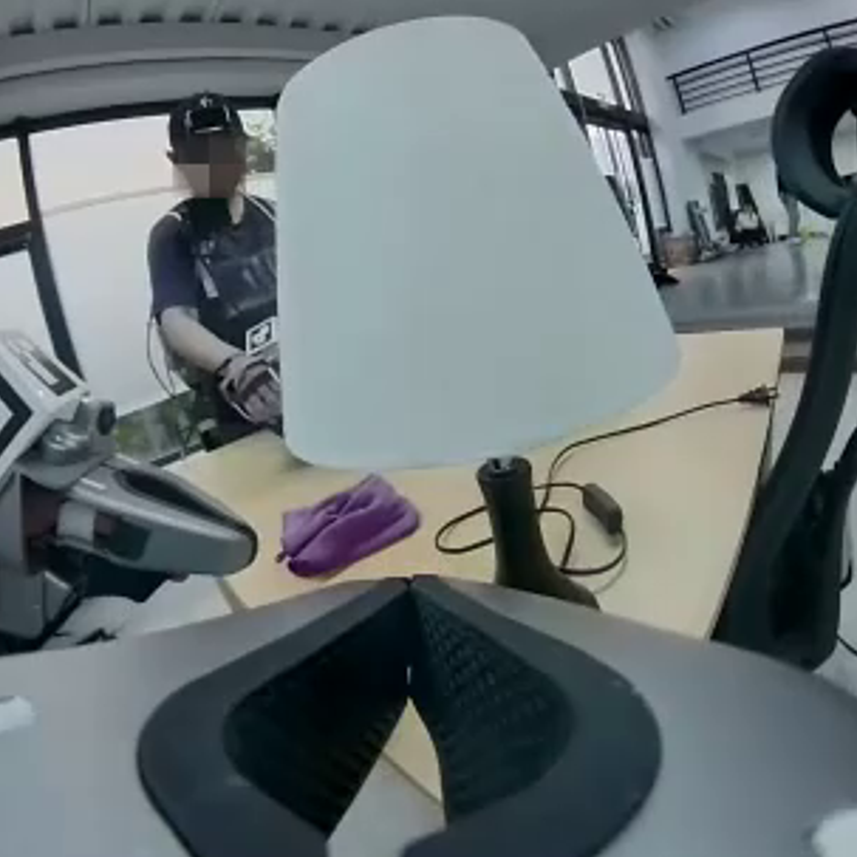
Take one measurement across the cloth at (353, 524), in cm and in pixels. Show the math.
Actual size ≈ 14.5 cm
Opposite edges: (281, 555), (409, 501)
Apparent size = √((409 − 281)² + (555 − 501)²) = 139 px
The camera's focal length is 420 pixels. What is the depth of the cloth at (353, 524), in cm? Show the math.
Depth = focal length × actual size ÷ apparent size = 420 × 14.5 ÷ 139 = 43.8 cm
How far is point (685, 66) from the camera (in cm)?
483.7
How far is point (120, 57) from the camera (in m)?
1.75
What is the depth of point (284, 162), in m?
0.17
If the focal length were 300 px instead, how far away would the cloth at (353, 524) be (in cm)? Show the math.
Depth = focal length × actual size ÷ apparent size = 300 × 14.5 ÷ 139 = 31.3 cm
